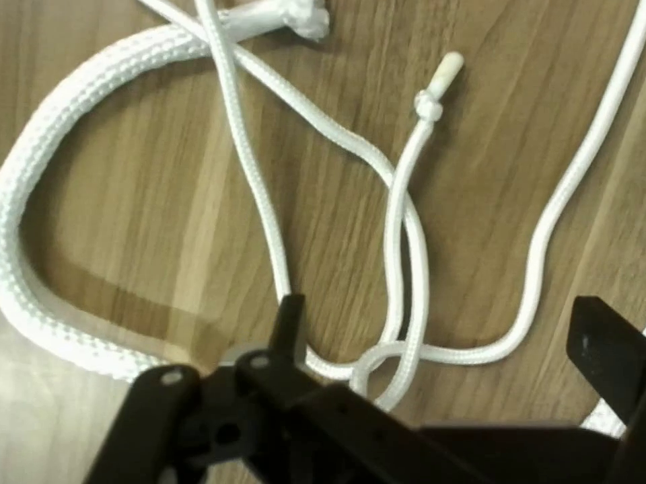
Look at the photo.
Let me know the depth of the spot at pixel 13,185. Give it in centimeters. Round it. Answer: roughly 20 cm
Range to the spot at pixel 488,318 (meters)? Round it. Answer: roughly 0.21 m
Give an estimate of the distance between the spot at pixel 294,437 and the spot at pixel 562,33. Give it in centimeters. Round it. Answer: roughly 18 cm
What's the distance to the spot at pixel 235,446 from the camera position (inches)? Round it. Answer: roughly 5 in
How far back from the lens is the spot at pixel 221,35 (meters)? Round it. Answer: roughly 0.18 m
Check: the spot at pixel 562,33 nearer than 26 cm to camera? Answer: yes
